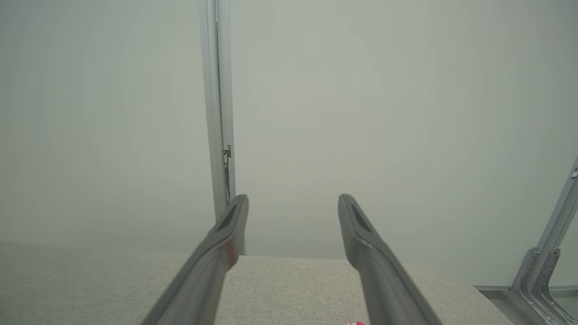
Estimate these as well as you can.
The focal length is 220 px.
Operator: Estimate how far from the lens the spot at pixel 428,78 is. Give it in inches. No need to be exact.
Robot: Estimated at 21 in.
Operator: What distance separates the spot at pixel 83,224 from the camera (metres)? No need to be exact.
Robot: Approximately 0.69 m.
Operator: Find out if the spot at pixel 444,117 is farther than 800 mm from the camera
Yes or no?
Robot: No.
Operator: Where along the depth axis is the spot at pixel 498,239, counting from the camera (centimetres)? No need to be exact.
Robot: The spot at pixel 498,239 sits about 66 cm away.
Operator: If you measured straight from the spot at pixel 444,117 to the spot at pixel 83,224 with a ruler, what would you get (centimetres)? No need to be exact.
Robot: Around 110 cm, point to point.
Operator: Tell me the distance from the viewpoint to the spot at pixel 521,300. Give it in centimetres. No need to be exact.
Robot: About 64 cm from the camera.
